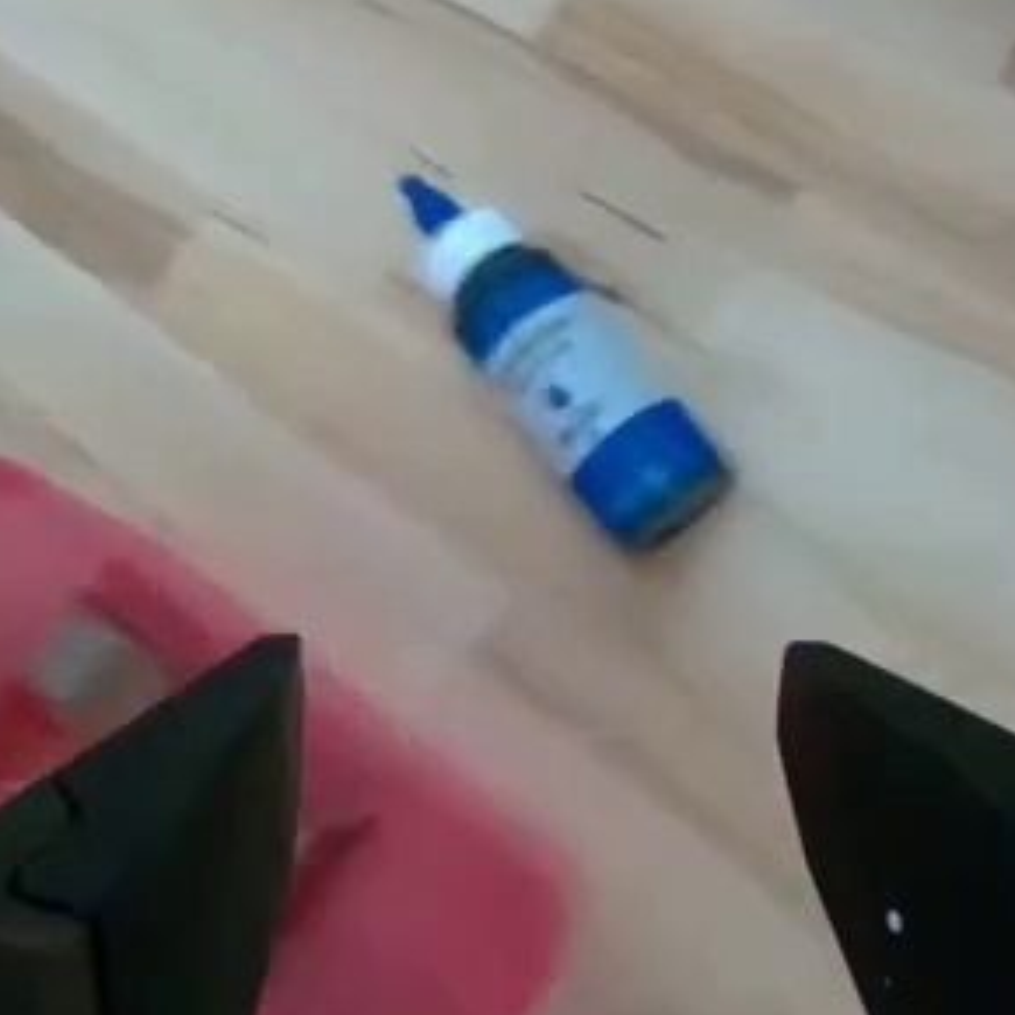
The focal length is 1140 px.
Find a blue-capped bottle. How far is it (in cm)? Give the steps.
Position in the image: (614, 428)
Endpoints: (497, 389), (608, 305)
Size in pixels = √((608 - 497)² + (389 - 305)²) = 139 px
Real size ≈ 3.4 cm
Distance = focal length · real size / size in pixels = 1140 · 3.4 / 139 = 27.9 cm
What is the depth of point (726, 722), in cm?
28.3
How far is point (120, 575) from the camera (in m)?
0.326
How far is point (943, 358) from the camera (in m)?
0.285
